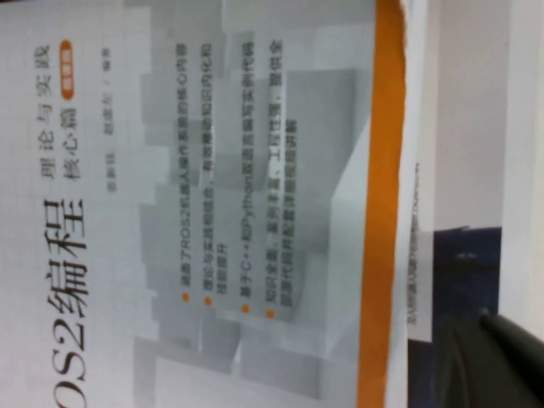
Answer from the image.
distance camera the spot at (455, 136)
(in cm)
16.4cm
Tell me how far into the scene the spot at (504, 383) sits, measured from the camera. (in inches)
3.4in
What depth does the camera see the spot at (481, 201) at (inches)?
6.4in
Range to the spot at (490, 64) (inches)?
6.2in
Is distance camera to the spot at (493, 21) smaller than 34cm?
yes
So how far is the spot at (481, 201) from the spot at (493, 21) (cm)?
5.4cm
